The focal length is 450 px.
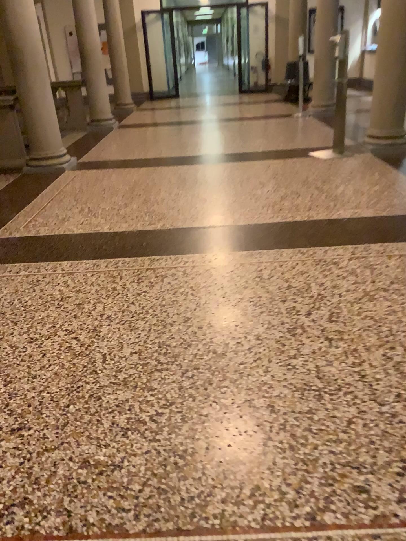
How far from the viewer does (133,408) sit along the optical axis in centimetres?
177

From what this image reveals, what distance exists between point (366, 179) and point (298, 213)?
1144mm

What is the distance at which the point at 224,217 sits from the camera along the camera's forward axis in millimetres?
3654

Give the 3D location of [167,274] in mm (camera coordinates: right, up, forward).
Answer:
(-218, -63, 2795)

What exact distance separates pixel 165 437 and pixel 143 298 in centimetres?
104

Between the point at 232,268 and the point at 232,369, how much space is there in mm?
973

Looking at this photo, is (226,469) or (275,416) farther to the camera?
(275,416)

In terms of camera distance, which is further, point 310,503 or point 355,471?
point 355,471

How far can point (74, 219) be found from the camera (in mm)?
3863

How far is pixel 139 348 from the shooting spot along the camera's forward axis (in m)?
2.12

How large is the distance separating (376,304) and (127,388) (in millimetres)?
1329

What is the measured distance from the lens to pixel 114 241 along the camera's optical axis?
133 inches

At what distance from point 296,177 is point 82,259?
242 centimetres

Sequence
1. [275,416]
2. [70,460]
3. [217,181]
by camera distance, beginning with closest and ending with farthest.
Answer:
[70,460] < [275,416] < [217,181]

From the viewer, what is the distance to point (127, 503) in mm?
1400

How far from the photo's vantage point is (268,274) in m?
2.70

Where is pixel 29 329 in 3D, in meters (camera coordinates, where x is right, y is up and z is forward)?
(-0.90, -0.34, 2.34)

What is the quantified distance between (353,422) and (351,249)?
1568mm

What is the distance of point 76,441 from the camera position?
163 centimetres

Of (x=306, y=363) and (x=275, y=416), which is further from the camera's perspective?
(x=306, y=363)

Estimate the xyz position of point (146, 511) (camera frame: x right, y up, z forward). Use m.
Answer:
(-0.17, -0.75, 1.37)

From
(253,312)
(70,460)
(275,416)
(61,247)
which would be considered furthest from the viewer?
(61,247)

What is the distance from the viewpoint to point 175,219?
3691 mm
